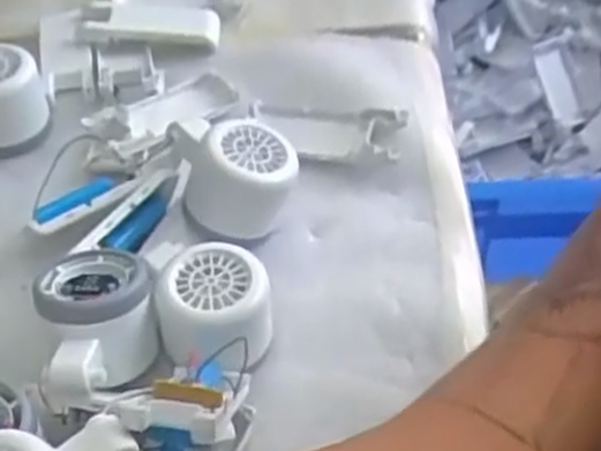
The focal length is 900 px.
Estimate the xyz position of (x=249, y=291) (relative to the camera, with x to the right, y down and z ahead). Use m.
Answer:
(-0.025, 0.033, 0.444)

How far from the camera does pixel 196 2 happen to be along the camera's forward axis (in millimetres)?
713

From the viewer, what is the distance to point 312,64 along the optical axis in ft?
2.116

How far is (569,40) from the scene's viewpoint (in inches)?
37.15

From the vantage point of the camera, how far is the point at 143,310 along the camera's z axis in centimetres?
43.7

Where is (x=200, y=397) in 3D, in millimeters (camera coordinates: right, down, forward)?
(-42, 72, 372)

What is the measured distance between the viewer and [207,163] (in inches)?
19.86

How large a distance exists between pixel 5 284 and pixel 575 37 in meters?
0.673

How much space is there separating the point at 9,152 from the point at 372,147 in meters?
0.239

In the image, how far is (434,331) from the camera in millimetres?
487

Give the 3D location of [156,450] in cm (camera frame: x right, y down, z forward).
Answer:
(-6.8, 10.6, 41.4)

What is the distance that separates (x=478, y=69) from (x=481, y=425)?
778 mm

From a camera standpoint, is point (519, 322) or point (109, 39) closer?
point (519, 322)

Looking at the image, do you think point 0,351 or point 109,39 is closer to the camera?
point 0,351

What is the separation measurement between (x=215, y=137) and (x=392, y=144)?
0.125 metres

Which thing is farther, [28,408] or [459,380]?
[28,408]

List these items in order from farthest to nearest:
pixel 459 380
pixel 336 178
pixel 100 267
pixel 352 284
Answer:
pixel 336 178
pixel 352 284
pixel 100 267
pixel 459 380

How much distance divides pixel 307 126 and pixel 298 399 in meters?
0.205

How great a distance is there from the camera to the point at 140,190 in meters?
0.513

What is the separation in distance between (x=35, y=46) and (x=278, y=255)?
0.296 meters

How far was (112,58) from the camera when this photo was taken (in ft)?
2.138

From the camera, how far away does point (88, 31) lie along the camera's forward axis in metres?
0.661

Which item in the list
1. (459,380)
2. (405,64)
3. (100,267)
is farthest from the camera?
(405,64)
